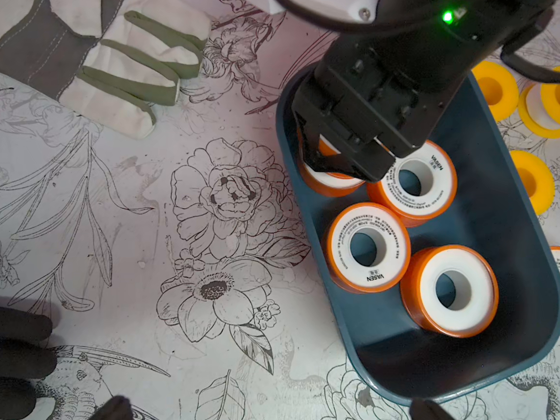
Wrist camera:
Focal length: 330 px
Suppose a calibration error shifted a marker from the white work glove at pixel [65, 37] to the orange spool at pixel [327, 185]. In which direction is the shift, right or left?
right
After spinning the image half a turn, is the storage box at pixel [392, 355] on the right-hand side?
no
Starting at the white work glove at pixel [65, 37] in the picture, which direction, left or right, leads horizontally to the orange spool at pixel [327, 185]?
right
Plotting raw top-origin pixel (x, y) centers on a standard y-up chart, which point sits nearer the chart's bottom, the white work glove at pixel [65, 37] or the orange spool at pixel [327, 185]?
the white work glove
